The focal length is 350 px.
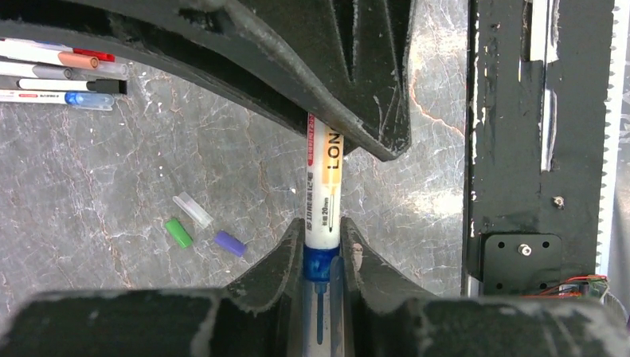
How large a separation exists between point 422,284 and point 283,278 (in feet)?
0.92

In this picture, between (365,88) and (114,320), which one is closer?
(114,320)

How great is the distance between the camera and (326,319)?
11.2 centimetres

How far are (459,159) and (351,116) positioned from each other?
0.25 metres

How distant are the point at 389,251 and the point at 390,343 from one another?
11.65 inches

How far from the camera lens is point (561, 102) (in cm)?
29.5

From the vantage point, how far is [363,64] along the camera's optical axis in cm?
9.3

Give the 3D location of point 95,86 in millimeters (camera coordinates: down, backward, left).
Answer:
(-86, -327, 205)

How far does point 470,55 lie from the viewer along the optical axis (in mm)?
304

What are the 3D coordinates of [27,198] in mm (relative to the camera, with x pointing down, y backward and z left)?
(20, -359, 293)

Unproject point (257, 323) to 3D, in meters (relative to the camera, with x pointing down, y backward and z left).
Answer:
(0.018, -0.044, 0.007)

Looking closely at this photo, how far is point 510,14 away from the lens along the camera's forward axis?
0.29 meters

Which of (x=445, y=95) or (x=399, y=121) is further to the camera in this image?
(x=445, y=95)

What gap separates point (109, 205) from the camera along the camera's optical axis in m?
0.35

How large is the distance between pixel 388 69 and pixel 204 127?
0.866 ft

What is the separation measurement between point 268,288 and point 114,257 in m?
0.35

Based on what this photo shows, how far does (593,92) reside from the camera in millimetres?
290

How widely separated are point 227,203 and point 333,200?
250 millimetres

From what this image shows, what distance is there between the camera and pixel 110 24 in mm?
71

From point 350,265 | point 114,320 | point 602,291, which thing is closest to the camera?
point 114,320

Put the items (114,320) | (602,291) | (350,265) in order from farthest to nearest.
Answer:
(602,291), (350,265), (114,320)

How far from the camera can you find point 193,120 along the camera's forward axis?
333mm

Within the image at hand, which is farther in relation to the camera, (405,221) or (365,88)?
(405,221)
